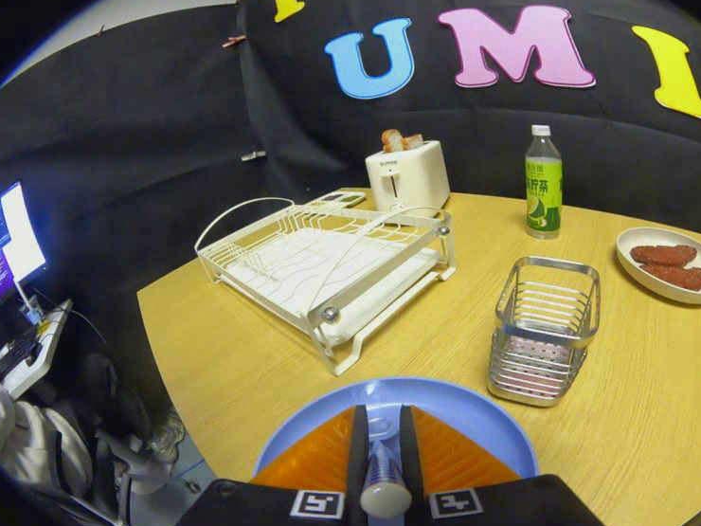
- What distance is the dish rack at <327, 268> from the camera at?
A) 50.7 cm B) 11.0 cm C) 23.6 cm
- A
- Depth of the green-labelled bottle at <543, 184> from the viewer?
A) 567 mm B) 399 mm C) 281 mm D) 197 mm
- B
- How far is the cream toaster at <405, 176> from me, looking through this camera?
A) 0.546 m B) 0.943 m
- A
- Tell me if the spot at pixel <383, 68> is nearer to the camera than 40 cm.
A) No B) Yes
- A
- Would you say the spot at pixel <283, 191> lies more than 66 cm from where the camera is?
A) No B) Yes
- B
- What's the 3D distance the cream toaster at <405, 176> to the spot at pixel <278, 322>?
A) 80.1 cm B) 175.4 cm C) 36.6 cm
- C
